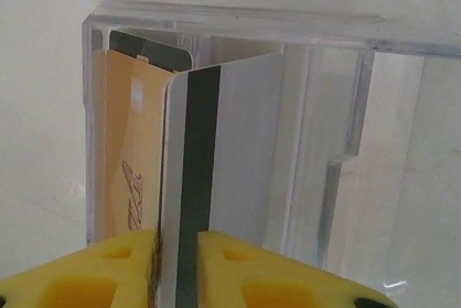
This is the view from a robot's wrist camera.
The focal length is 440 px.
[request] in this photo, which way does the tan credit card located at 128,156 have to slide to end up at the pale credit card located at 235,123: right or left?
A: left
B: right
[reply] B
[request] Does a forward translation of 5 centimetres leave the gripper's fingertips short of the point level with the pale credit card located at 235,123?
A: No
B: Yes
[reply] A
